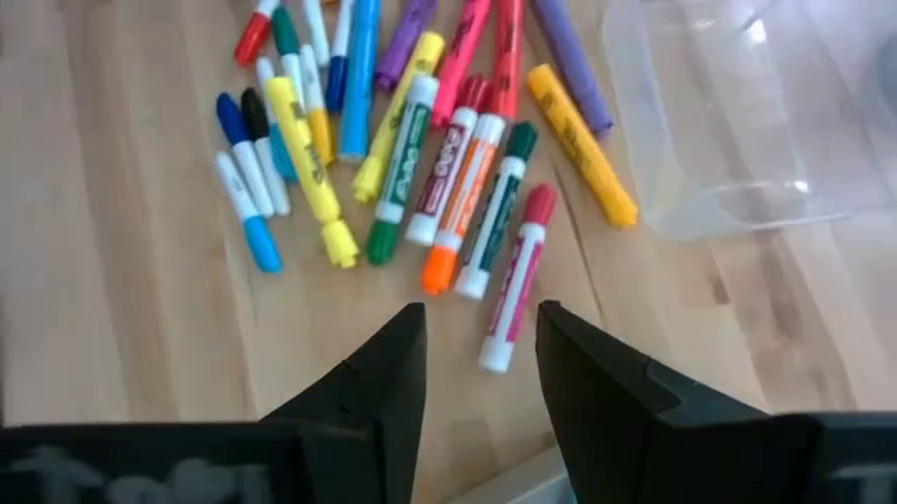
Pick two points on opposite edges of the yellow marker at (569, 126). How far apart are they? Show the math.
True span ≈ 12.2 cm
Edges: (534, 68), (630, 226)
Span in pixels = √((630 − 534)² + (226 − 68)²) = 185 px
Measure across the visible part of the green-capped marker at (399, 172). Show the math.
True span ≈ 12.0 cm
Edges: (376, 263), (425, 76)
Span in pixels = √((425 − 376)² + (263 − 76)²) = 193 px
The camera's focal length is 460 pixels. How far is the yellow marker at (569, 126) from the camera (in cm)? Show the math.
Distance = focal length × true span / span in pixels = 460 × 12.2 / 185 = 30.3 cm
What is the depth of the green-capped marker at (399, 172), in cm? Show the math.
Distance = focal length × true span / span in pixels = 460 × 12.0 / 193 = 28.6 cm
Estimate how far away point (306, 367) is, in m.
0.276
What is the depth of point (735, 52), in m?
0.330
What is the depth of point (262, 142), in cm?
29.0
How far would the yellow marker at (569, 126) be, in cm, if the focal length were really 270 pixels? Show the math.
Distance = focal length × true span / span in pixels = 270 × 12.2 / 185 = 17.8 cm
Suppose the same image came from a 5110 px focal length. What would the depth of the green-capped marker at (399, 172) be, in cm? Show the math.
Distance = focal length × true span / span in pixels = 5110 × 12.0 / 193 = 317.7 cm
